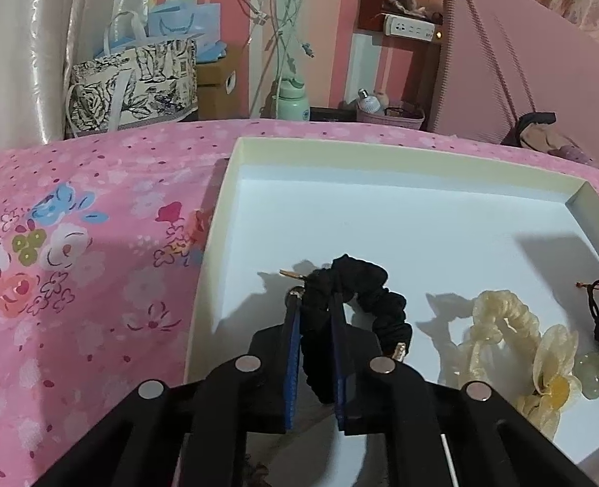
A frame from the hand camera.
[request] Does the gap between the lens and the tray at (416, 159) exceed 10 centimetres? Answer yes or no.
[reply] yes
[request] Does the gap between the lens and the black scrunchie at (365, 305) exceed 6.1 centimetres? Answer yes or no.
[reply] yes
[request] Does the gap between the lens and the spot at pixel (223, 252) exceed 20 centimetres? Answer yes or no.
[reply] no
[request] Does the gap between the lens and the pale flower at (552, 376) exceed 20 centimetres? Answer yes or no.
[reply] no
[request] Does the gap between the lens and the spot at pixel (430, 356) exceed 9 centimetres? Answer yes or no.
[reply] yes
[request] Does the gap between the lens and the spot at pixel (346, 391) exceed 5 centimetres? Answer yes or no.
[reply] yes
